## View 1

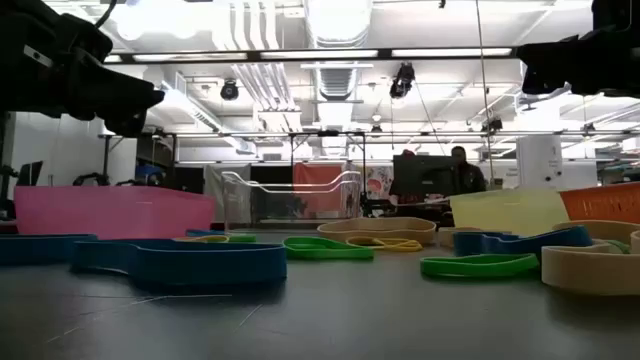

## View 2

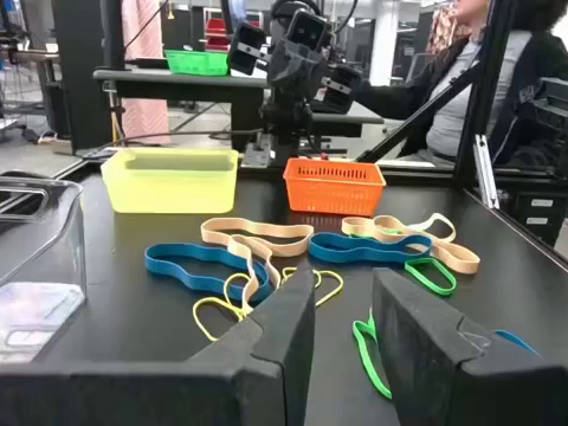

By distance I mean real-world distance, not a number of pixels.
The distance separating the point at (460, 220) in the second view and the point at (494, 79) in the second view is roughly twenty-nine centimetres.
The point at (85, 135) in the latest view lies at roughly three hundred sixty-five centimetres from the camera.
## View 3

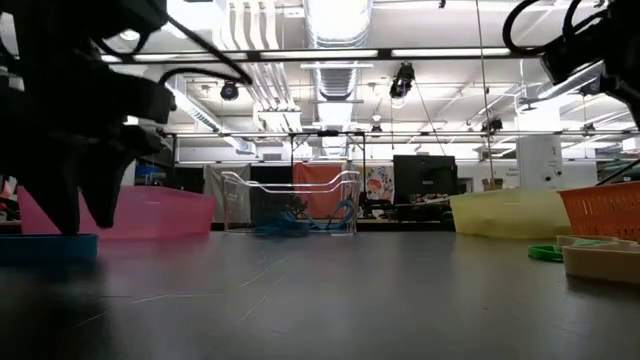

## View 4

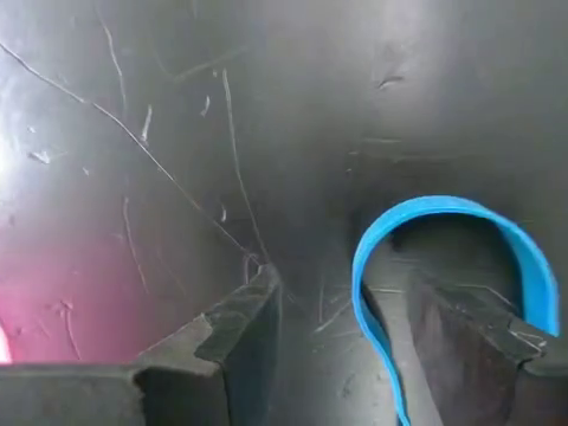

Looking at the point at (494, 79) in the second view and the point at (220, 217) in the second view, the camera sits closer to the point at (220, 217) in the second view.
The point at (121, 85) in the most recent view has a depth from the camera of thirteen centimetres.
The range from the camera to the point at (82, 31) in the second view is three hundred twenty-six centimetres.
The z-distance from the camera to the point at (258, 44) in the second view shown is fifty-four centimetres.
